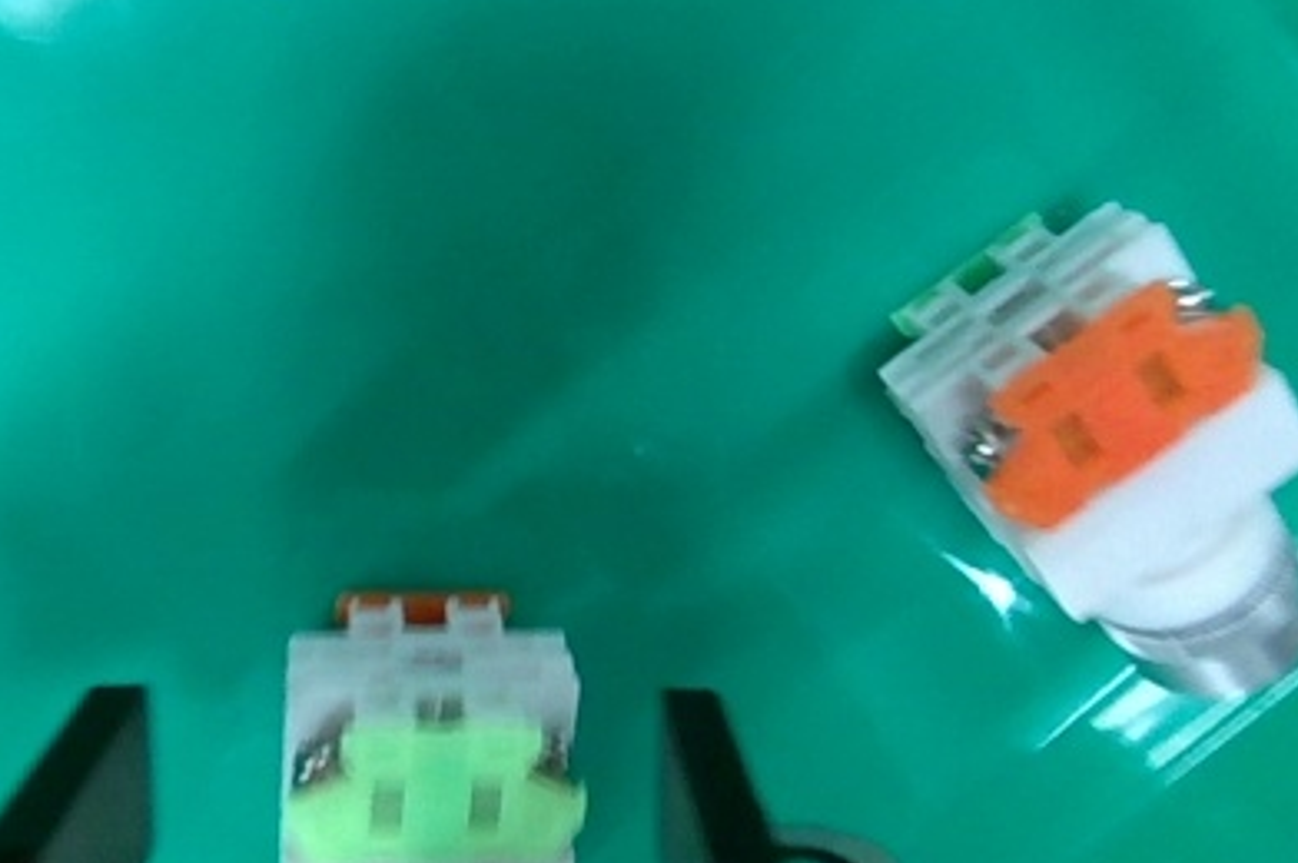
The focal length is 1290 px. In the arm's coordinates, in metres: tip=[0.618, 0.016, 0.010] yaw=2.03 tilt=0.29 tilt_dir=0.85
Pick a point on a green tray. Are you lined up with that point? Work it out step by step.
Green tray: pixel (287, 31)
Where the gripper would land: (404, 750)
Gap right in the image ≈ -0.008 m
Gap up in the image ≈ 0.089 m
Image right, in the arm's axes = (cos(yaw), sin(yaw)) = (cos(2.03), sin(2.03)) = (-0.443, 0.896)
Image up, in the arm's axes = (-sin(yaw), cos(yaw)) = (-0.896, -0.443)
Move = gap right × image right + gap up × image up = -0.008 × (-0.443, 0.896) + 0.089 × (-0.896, -0.443) = (-0.076, -0.047) m
Goal = tip + move = (0.618, 0.016) + (-0.076, -0.047) = (0.542, -0.031) m
Length of the move = √((-0.076)² + (-0.047)²) = 0.089 m
Lined up (within 0.02 m)? 0.089 ≥ 0.02, so no
